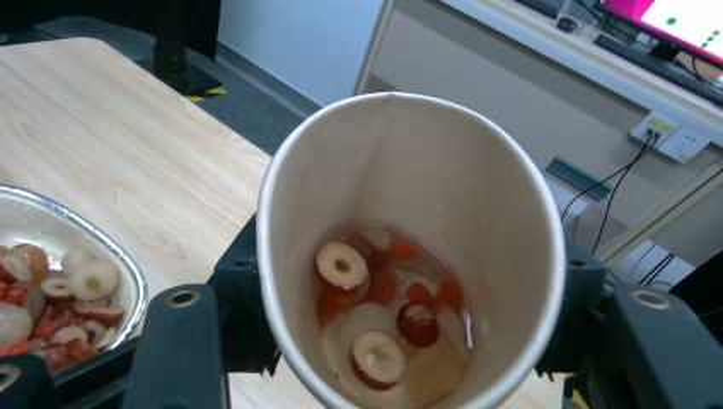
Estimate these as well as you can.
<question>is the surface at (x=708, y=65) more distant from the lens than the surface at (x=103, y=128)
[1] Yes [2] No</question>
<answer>1</answer>
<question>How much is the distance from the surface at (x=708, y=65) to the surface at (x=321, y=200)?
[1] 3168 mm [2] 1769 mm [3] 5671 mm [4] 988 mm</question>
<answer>2</answer>
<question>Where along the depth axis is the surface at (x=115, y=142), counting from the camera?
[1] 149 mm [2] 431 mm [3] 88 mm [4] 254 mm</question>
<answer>2</answer>
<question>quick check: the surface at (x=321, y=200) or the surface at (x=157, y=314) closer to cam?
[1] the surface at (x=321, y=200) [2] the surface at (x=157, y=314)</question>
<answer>2</answer>
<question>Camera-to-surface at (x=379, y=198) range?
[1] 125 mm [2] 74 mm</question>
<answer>1</answer>
